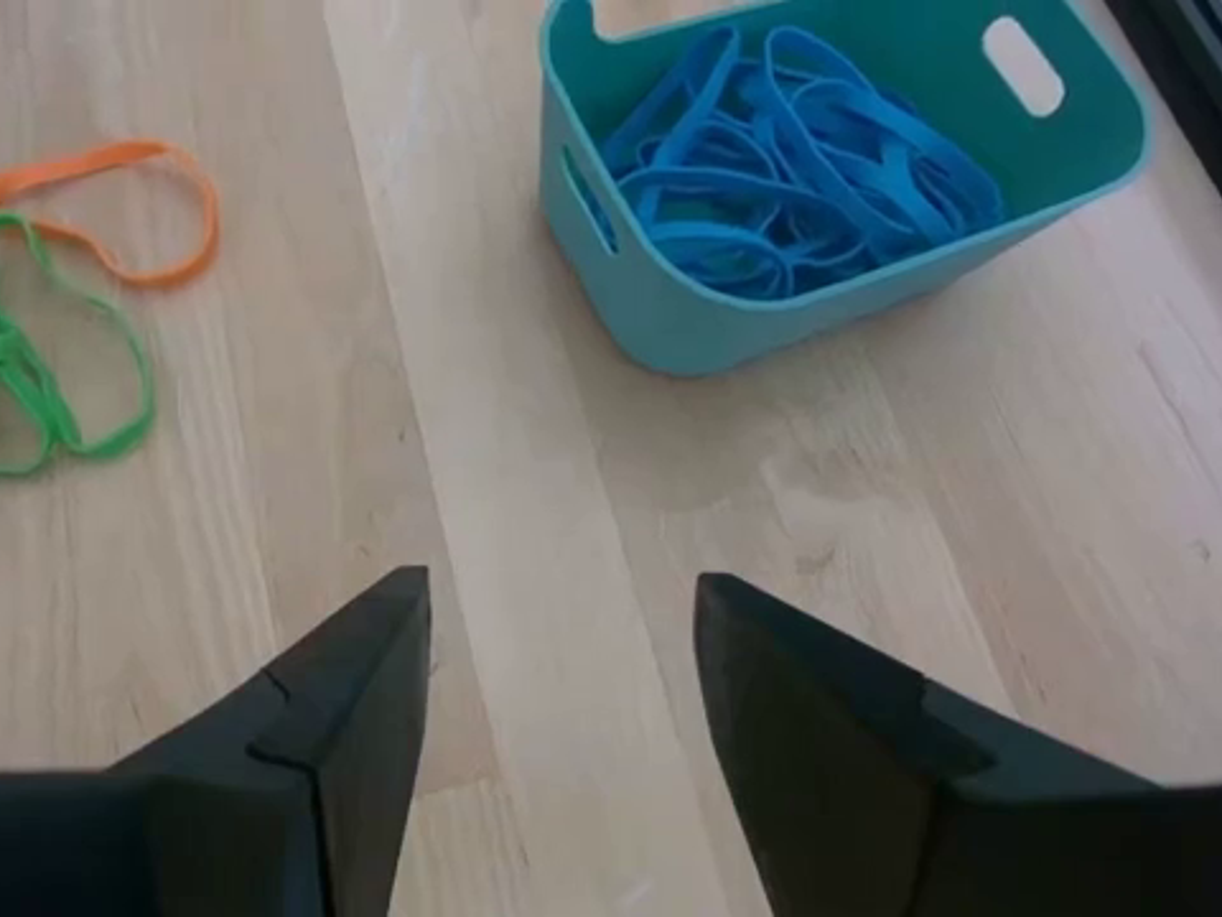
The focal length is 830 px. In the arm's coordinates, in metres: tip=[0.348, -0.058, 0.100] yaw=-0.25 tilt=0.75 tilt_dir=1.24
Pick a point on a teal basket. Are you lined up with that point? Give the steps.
Teal basket: pixel (1062, 154)
Going straight down, the gripper lands at: (501, 695)
Offset right in the picture ≈ 0.160 m
Offset up in the picture ≈ 0.147 m
Picture right, in the arm's axes = (cos(yaw), sin(yaw)) = (cos(-0.25), sin(-0.25)) = (0.969, -0.247)
Picture up, in the arm's axes = (-sin(yaw), cos(yaw)) = (0.247, 0.969)
Move = offset right * picture right + offset up * picture up = 0.160 * (0.969, -0.247) + 0.147 * (0.247, 0.969) = (0.191, 0.103) m
Target = tip + move = (0.348, -0.058) + (0.191, 0.103) = (0.539, 0.045) m
Distance to move = sqrt(0.191^2 + 0.103^2) = 0.217 m
Lined up (within 0.02 m)? 0.217 >= 0.02, so no
